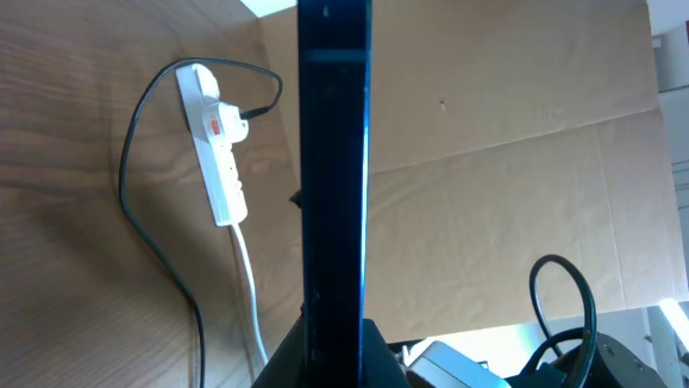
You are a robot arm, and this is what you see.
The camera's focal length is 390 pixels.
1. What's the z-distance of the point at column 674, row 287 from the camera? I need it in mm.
825 mm, roughly.
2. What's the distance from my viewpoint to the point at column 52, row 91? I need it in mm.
About 291 mm.
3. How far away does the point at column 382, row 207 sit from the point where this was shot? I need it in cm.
Depth: 92.4 cm.
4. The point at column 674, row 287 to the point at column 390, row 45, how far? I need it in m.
Roughly 0.807 m in a straight line.
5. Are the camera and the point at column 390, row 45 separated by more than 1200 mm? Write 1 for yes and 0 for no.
0
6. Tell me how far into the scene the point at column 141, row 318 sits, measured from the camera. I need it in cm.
Its depth is about 33.2 cm.
